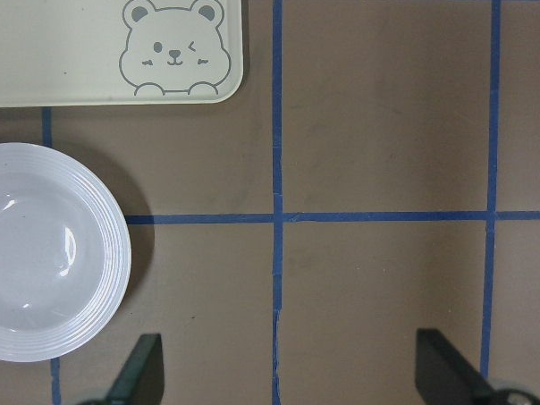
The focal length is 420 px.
Exercise: find the lateral displacement from the fingertips to the round plate seen at (29, 254). (in centimeters) Reply in plain English.
Answer:
Taken left-right from the claw, the round plate seen at (29, 254) is located 25.7 cm to the left.
Determine if the end effector, advanced 10 cm along its pointing direction, would still be short of the round plate seen at (29, 254). Return a boolean.
Answer:
True
